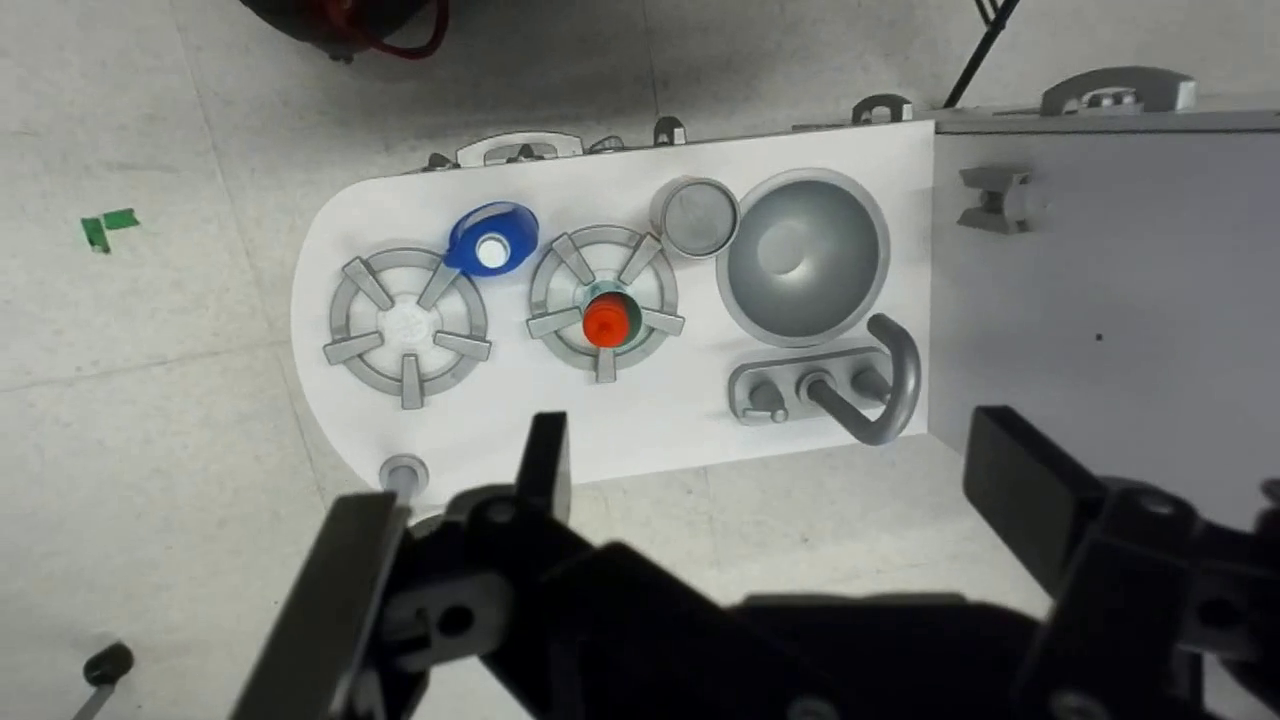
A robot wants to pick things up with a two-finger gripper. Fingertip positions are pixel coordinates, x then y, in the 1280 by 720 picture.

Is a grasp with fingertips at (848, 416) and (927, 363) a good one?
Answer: Yes

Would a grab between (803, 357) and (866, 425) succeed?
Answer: No

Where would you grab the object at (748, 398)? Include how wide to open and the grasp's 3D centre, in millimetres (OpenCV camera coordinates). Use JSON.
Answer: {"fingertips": [[863, 341], [916, 423]], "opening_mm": 83, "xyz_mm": [190, 17, 556]}

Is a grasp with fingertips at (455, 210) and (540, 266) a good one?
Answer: Yes

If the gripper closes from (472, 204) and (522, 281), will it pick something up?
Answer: Yes

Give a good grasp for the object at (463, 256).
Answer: [[460, 218], [525, 273]]

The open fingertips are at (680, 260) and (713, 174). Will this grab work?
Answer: Yes

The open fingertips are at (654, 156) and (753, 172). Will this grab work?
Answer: No

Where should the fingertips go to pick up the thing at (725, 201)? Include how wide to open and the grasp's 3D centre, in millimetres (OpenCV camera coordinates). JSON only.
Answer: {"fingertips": [[679, 266], [712, 167]], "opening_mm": 84, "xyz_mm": [46, -118, 608]}

